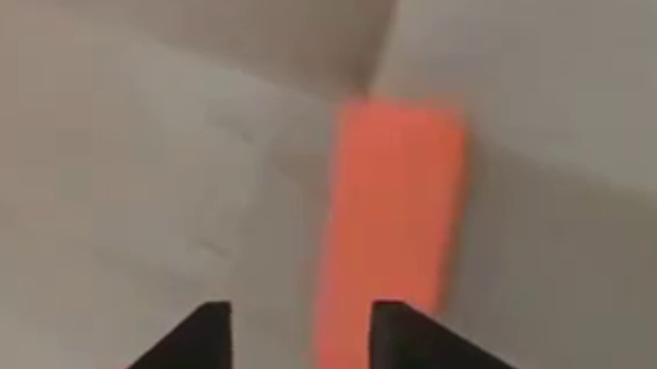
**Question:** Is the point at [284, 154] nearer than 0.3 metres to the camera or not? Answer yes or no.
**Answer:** yes

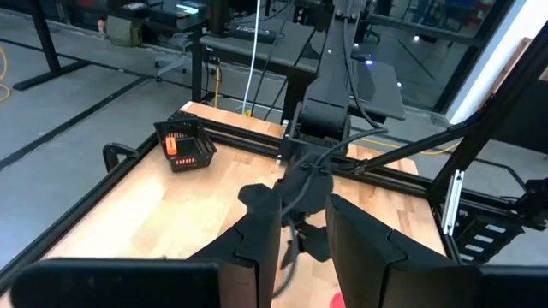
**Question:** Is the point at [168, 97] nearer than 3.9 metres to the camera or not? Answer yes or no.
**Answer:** yes

